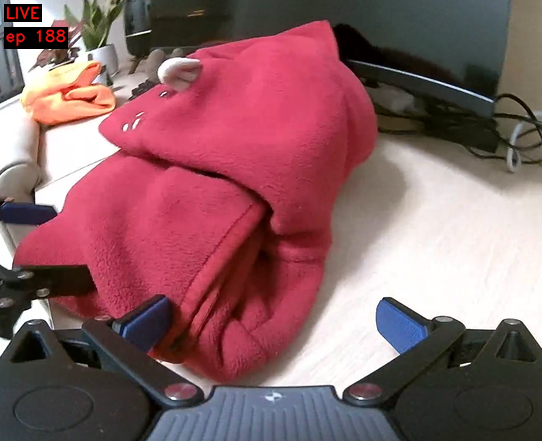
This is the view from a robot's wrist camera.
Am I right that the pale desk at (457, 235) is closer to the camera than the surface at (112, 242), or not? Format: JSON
{"result": false}
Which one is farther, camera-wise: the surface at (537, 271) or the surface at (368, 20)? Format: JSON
{"result": "surface at (368, 20)"}
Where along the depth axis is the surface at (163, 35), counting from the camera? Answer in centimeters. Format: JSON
{"result_cm": 56.9}
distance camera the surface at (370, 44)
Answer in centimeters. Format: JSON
{"result_cm": 26.7}
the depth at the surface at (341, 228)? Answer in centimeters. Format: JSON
{"result_cm": 25.5}
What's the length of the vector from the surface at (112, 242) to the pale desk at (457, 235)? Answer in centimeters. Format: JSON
{"result_cm": 26.6}
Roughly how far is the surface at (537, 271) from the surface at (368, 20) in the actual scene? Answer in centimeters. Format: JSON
{"result_cm": 28.5}
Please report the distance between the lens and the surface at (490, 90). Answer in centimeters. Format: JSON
{"result_cm": 19.7}
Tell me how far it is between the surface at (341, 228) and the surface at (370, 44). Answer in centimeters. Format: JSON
{"result_cm": 18.8}
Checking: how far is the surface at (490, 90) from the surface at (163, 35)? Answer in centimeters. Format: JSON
{"result_cm": 63.2}
